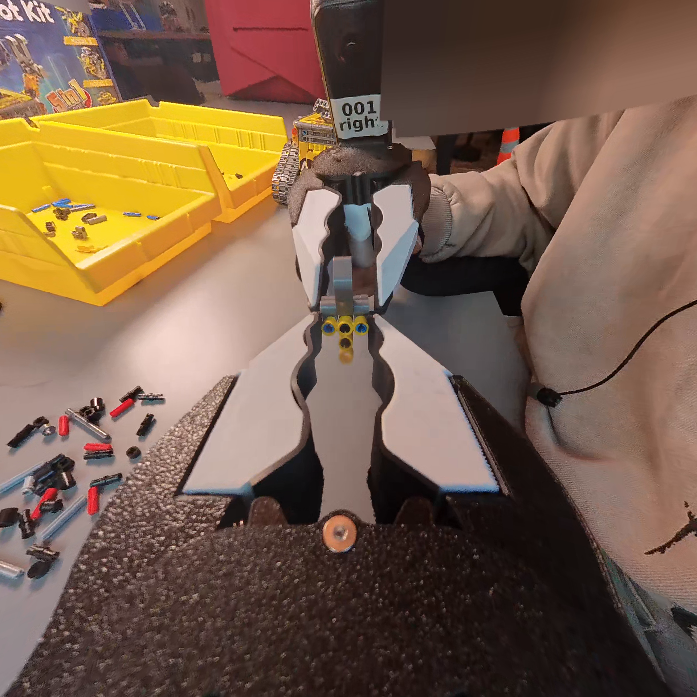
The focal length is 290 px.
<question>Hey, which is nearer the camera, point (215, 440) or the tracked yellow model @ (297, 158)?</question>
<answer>Point (215, 440).</answer>
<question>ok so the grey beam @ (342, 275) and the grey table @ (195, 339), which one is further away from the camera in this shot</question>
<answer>The grey table.</answer>
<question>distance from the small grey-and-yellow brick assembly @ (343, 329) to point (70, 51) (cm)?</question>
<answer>Roughly 66.6cm.</answer>
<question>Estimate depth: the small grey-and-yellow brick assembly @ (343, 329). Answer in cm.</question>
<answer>Roughly 14.5cm.</answer>
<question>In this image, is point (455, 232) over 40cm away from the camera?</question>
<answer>No.</answer>
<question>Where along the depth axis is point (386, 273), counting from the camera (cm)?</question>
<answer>Roughly 15.4cm.</answer>
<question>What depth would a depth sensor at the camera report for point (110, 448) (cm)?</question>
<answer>Roughly 19.8cm.</answer>
